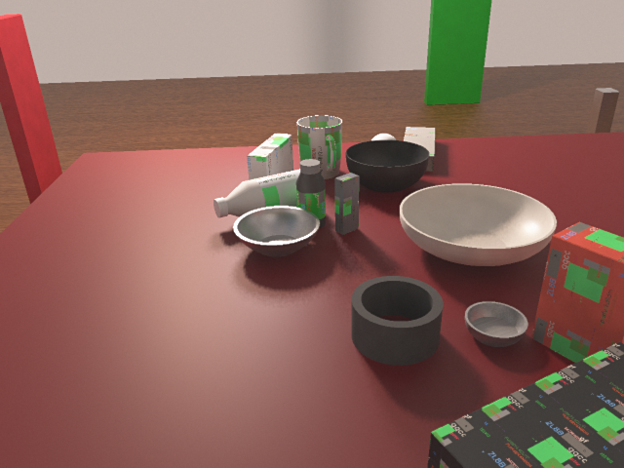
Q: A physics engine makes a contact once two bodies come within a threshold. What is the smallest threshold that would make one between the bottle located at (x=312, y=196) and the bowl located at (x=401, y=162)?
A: Approx. 11 cm.
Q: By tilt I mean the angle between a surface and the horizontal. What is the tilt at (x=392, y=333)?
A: Approx. 90 degrees.
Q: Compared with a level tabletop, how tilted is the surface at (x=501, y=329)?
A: Approx. 0 degrees.
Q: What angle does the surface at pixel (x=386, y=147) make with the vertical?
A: Approx. 7 degrees.
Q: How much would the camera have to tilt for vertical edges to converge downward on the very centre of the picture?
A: Approx. 62 degrees.
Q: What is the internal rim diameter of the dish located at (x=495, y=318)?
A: Approx. 6 cm.
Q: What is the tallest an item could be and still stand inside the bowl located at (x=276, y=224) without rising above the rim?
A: Approx. 3 cm.
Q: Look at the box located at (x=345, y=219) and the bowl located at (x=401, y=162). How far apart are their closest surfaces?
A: Approx. 11 cm.
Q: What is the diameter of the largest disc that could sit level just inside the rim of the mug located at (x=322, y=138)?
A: Approx. 8 cm.
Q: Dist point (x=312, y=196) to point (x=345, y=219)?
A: Approx. 6 cm.
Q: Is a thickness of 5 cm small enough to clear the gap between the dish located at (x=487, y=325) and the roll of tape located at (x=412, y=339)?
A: No.
